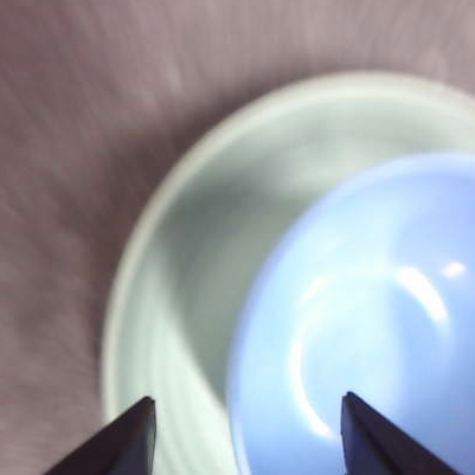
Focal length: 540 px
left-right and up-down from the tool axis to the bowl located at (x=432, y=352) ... 7.6 cm right, 3.7 cm down
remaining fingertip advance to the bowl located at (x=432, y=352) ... 9.8 cm
